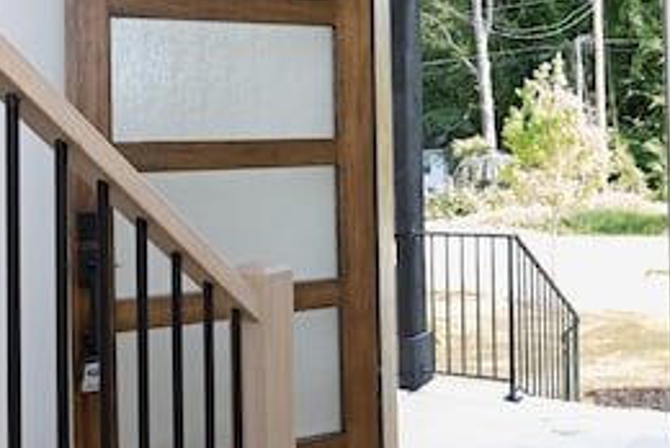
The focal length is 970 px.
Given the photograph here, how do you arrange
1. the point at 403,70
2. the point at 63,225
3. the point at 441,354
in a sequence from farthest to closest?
the point at 441,354 → the point at 403,70 → the point at 63,225

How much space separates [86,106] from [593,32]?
19.5 ft

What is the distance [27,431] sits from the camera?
2859 mm

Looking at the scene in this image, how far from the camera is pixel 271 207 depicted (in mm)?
3040

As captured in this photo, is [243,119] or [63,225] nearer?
[63,225]

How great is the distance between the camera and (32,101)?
4.00 feet

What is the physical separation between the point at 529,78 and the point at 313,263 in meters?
5.16

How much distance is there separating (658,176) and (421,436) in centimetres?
424

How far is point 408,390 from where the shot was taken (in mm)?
5131

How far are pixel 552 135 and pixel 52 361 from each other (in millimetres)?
5313

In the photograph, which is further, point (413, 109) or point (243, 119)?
point (413, 109)

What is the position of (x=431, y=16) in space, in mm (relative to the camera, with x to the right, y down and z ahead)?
(803, -1731, 7981)

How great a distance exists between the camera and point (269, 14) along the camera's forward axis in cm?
297

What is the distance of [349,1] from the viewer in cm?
308

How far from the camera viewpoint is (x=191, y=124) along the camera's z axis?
2.89m

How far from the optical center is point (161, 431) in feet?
9.71

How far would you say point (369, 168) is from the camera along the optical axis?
3167 mm

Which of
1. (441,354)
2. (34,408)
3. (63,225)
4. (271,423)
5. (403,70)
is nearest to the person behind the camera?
(63,225)

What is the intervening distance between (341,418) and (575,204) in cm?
483

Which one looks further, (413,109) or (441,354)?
(441,354)

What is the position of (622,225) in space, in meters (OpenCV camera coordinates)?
(2.20, -0.01, 7.55)

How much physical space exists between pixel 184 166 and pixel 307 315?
2.09 ft

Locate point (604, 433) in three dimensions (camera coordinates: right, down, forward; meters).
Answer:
(1.12, 0.86, 4.21)
